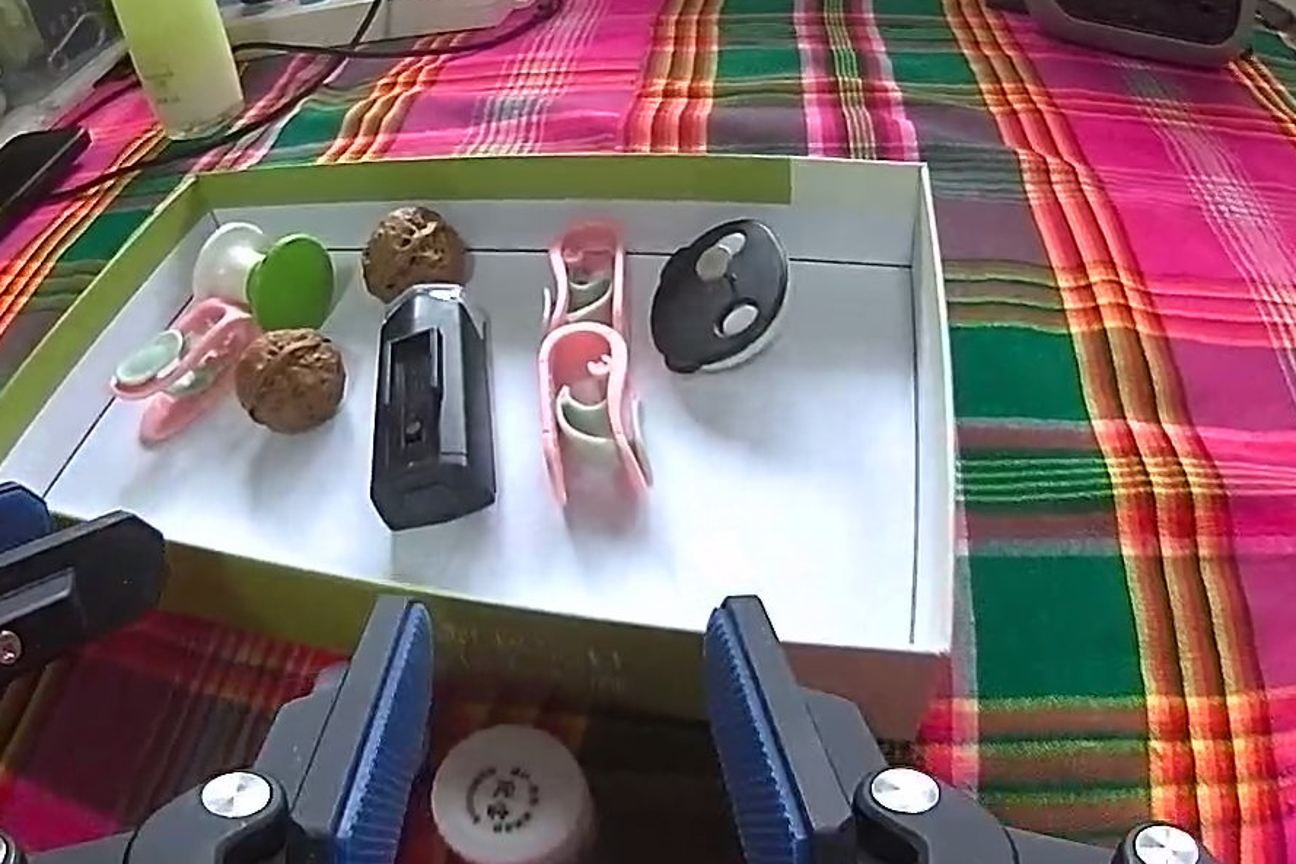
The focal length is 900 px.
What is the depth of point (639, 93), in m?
0.354
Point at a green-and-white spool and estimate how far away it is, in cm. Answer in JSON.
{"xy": [268, 277], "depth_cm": 25.0}
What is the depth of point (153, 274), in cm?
27.9
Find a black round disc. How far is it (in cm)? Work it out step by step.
Location: (723, 296)
Opposite edges: (657, 346), (784, 251)
Apparent size = sqrt((784 - 657)^2 + (346 - 251)^2) = 159 px
Real size ≈ 4.1 cm
Depth = focal length * real size / apparent size = 900 * 4.1 / 159 = 23.2 cm
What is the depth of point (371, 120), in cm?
37.2
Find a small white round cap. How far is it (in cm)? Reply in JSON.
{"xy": [512, 799], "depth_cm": 14.2}
